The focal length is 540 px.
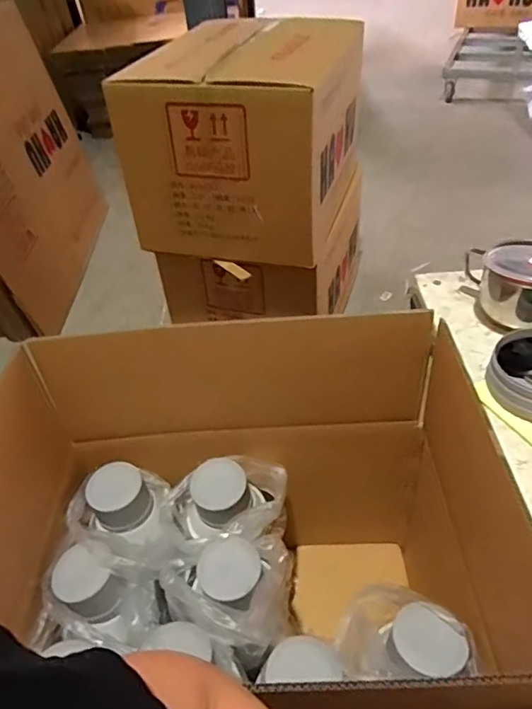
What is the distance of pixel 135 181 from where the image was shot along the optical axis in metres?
1.299

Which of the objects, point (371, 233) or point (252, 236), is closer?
point (252, 236)

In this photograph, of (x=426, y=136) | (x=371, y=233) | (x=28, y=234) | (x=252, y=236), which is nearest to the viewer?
(x=252, y=236)

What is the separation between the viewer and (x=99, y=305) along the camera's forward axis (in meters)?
2.028

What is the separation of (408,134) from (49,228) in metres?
1.751

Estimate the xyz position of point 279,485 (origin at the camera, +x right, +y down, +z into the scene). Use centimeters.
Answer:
(2.4, 24.3, 99.9)

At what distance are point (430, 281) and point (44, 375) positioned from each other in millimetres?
686

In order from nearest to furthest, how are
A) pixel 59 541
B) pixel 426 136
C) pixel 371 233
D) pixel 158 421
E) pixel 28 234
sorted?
pixel 59 541 < pixel 158 421 < pixel 28 234 < pixel 371 233 < pixel 426 136

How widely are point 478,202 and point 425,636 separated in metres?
2.254

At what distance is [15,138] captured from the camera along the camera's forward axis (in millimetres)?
1788

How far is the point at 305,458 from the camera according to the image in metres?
1.102

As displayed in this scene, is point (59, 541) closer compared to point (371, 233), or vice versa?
point (59, 541)

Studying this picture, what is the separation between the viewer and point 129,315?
79.69 inches

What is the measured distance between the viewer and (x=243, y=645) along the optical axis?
80.8 cm

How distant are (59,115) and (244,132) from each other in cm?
138.3

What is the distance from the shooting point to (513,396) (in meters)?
0.744

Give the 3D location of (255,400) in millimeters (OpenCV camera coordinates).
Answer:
(-21, 86, 1017)

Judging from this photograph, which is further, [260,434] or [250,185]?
[250,185]

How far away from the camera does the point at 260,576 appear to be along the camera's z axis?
796mm

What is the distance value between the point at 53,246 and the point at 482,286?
160.0 centimetres

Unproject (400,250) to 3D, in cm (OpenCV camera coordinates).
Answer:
(55.6, -43.3, 223.7)

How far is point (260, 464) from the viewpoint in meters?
1.026

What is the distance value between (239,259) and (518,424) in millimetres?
858
